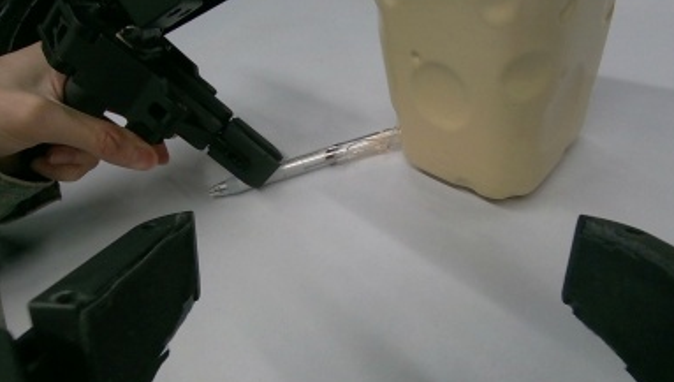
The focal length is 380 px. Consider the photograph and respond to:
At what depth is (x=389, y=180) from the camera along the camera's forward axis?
0.23 metres

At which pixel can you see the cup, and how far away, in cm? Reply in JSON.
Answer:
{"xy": [488, 81], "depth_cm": 14.7}

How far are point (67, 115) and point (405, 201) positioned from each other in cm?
18.8

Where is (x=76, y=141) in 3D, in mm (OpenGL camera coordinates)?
(-141, 27, -208)

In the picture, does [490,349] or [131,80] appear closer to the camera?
[490,349]

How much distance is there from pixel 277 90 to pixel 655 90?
26.9cm

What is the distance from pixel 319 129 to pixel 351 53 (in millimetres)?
108

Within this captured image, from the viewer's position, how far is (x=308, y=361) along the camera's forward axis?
16.5cm

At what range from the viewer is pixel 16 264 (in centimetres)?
27.1

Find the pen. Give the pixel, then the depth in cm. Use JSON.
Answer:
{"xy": [338, 152], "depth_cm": 25.0}

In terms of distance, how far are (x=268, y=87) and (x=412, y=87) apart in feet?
0.67

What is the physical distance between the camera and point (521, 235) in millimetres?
178

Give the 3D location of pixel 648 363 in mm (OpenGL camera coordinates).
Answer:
(57, -32, -69)

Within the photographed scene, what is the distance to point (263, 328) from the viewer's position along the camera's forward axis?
18.3 centimetres

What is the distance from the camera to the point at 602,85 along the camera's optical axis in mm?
232

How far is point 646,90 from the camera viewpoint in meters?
0.22

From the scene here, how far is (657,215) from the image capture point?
16.6 centimetres

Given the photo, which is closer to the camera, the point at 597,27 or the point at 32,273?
the point at 597,27

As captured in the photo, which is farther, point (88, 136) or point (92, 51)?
point (88, 136)
